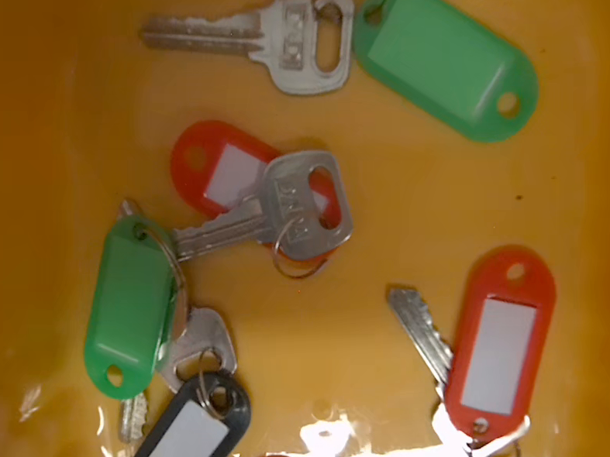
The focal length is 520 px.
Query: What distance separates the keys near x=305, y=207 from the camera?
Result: approximately 14 centimeters
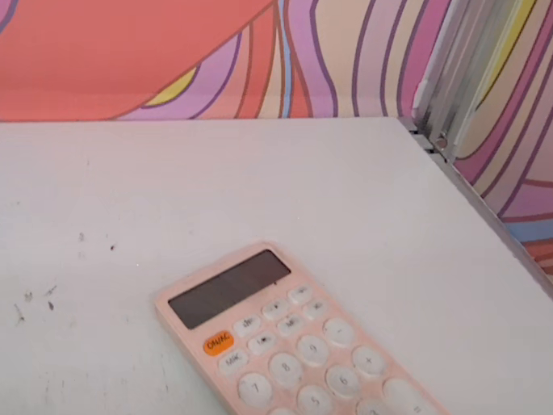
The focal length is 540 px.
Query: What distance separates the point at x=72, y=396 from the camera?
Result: approximately 25 centimeters
